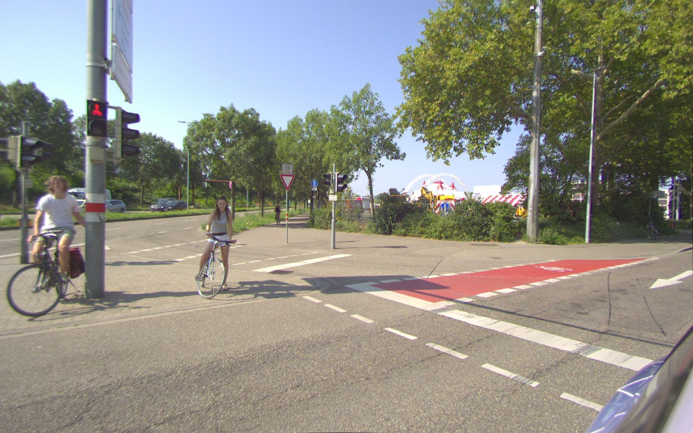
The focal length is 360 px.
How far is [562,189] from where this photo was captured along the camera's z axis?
65.9 feet

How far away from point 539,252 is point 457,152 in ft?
36.4

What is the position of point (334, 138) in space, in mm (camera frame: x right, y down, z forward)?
(-384, -3931, 19723)

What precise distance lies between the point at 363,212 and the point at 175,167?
1882 inches

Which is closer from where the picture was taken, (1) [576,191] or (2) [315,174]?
(1) [576,191]

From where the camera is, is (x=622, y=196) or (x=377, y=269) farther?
(x=622, y=196)

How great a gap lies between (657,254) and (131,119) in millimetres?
18916

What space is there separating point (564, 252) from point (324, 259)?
9.87 m

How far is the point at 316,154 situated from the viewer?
31.3 meters

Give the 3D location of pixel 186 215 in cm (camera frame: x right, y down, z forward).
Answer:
(-1591, 36, 3675)

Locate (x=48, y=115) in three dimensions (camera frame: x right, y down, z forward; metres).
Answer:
(-29.72, -9.45, 36.29)

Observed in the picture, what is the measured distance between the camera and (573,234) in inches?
722

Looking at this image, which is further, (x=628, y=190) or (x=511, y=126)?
(x=628, y=190)

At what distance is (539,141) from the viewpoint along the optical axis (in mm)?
19926

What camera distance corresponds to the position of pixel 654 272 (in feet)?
31.8

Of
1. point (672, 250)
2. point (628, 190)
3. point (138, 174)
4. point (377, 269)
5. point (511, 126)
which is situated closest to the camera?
point (377, 269)

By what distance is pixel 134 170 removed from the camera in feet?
162

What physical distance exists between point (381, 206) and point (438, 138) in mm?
5335

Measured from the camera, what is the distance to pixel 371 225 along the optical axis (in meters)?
21.3

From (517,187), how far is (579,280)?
1391 cm

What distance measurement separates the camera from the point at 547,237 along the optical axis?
17.3 meters

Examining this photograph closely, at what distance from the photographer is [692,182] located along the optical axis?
4224 centimetres

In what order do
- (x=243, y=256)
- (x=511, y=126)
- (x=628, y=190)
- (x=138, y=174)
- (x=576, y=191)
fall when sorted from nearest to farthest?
(x=243, y=256), (x=576, y=191), (x=511, y=126), (x=628, y=190), (x=138, y=174)
